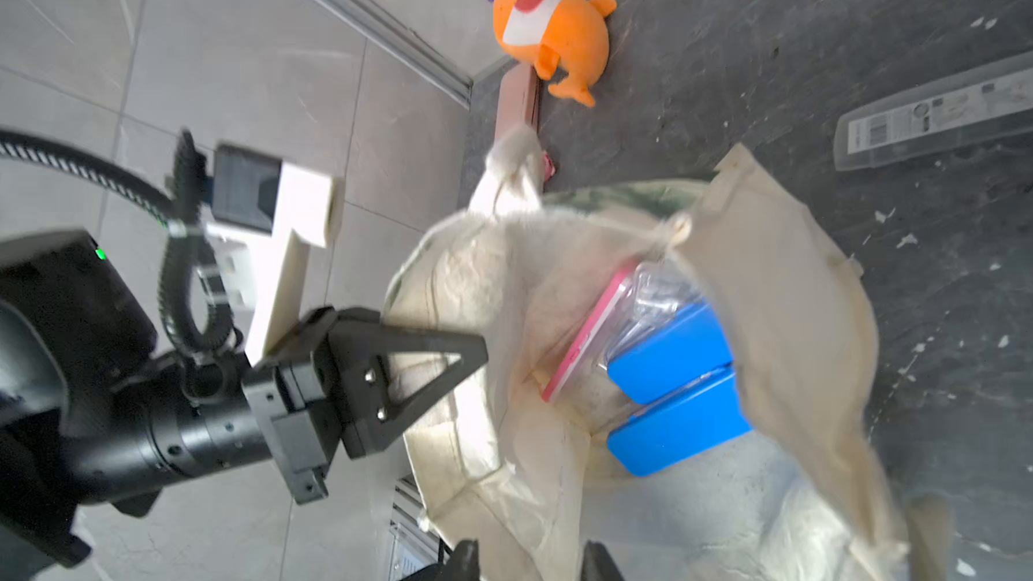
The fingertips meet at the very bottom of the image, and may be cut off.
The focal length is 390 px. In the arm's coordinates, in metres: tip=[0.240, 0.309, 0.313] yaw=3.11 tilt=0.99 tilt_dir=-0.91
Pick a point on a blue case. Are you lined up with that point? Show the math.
Blue case: at (694, 419)
Going straight down, the gripper lands at: (804, 479)
Offset right in the image ≈ -0.057 m
Offset up in the image ≈ 0.042 m
Image right, in the arm's axes = (cos(yaw), sin(yaw)) = (cos(3.11), sin(3.11)) = (-1.000, 0.032)
Image up, in the arm's axes = (-sin(yaw), cos(yaw)) = (-0.032, -1.000)
Move = offset right × image right + offset up × image up = -0.057 × (-1.000, 0.032) + 0.042 × (-0.032, -1.000) = (0.056, -0.044) m
New position = tip + move = (0.240, 0.309) + (0.056, -0.044) = (0.296, 0.265) m
Length of the move = √(0.056² + (-0.044)²) = 0.071 m
Lined up (within 0.02 m)? 0.071 ≥ 0.02, so no
